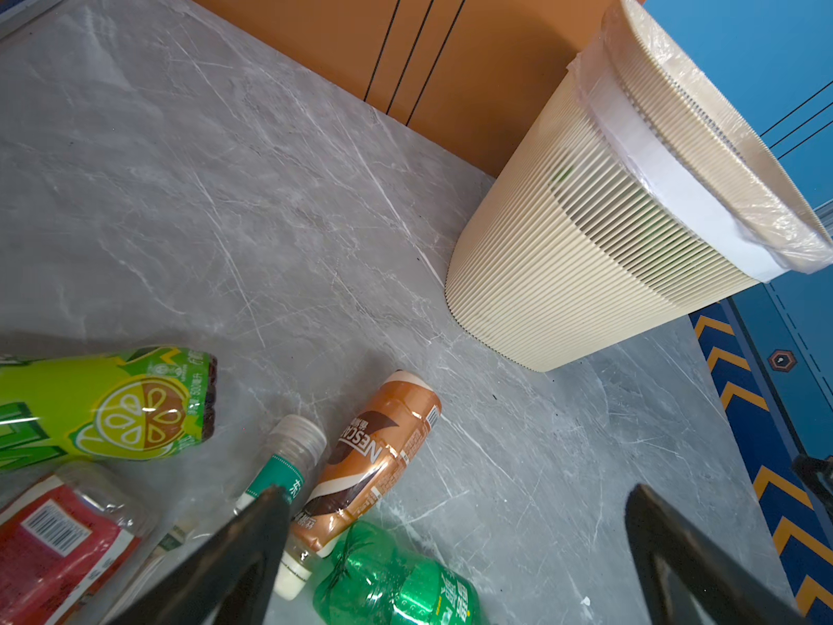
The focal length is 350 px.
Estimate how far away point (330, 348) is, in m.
0.344
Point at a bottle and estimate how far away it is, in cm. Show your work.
Pixel: (379, 444)
Edges: (324, 468), (373, 504)
Size in pixels = √((373 - 324)² + (504 - 468)²) = 61 px
Real size ≈ 4.4 cm
Depth = focal length · real size / size in pixels = 350 · 4.4 / 61 = 25.2 cm
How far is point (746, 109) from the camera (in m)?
0.558
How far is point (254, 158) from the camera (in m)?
0.395
